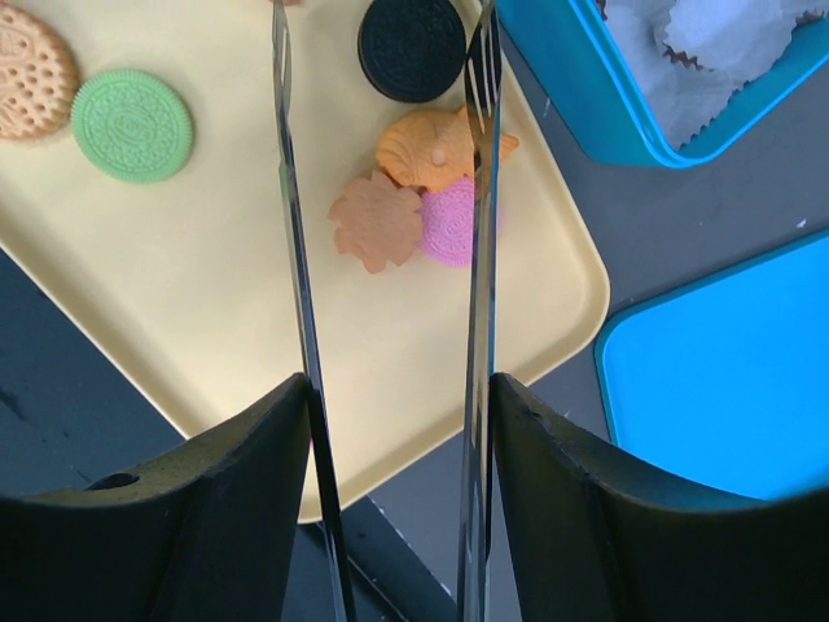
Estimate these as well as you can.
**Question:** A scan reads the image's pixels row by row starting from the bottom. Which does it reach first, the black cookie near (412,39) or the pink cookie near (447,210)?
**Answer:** the pink cookie

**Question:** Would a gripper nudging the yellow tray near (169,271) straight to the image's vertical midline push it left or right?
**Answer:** right

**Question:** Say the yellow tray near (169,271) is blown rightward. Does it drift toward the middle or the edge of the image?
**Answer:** the middle

